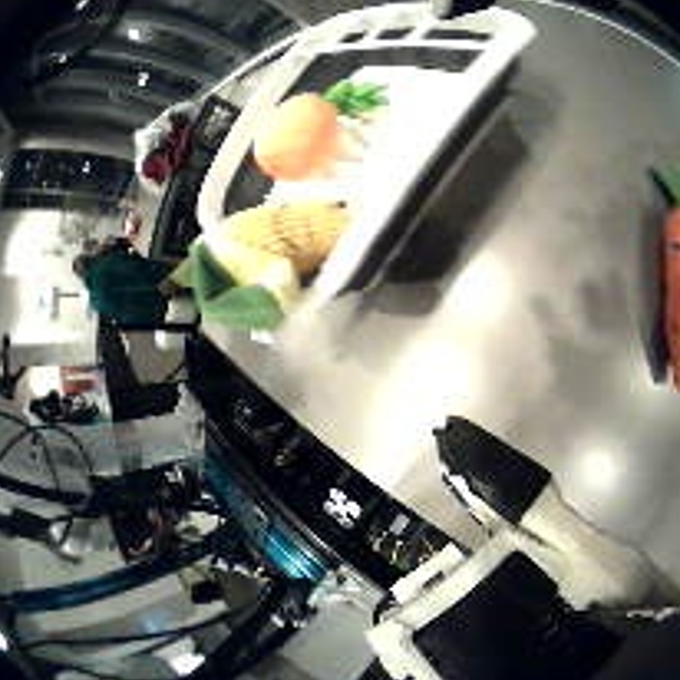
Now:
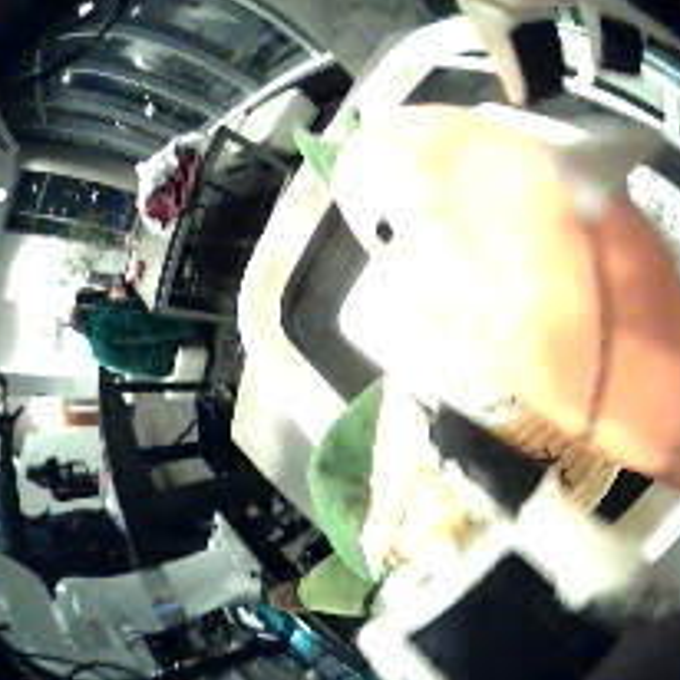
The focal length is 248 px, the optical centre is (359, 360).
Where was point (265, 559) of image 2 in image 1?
[211, 410]
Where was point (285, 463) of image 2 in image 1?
[232, 330]
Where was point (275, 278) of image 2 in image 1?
[220, 185]
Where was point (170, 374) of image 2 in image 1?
[162, 317]
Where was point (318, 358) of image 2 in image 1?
hidden
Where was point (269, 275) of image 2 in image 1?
[217, 183]
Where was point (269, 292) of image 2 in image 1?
[216, 193]
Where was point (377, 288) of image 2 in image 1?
[284, 189]
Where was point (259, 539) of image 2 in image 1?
[211, 401]
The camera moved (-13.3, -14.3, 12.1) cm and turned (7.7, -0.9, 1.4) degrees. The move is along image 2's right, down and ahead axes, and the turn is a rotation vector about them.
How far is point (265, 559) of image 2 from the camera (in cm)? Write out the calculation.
Same point in image 1: (211, 410)
Lens distortion: too large to triangulate
Depth: about 30.1 cm
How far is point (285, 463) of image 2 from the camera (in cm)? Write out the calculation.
Same point in image 1: (232, 330)
Lens distortion: too large to triangulate
Depth: about 34.2 cm
